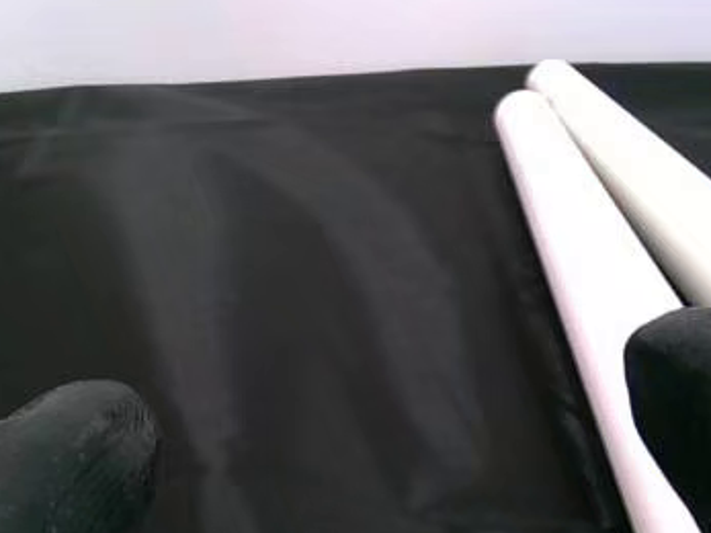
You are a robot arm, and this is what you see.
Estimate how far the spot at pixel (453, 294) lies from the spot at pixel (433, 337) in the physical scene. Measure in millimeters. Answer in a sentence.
The segment joining the spot at pixel (433, 337) and the spot at pixel (453, 294) has a length of 31 millimeters.
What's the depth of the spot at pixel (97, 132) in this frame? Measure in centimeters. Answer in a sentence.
The camera is separated from the spot at pixel (97, 132) by 46.9 centimeters.
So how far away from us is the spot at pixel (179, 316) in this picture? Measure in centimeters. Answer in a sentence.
The spot at pixel (179, 316) has a depth from the camera of 30.8 centimeters.
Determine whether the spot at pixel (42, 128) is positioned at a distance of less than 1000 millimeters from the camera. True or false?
true
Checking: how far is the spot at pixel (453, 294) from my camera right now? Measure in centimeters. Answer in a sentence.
In this image, the depth of the spot at pixel (453, 294) is roughly 32.7 centimeters.
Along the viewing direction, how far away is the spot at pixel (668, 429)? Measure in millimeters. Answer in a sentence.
From the lens, the spot at pixel (668, 429) is about 92 millimeters away.
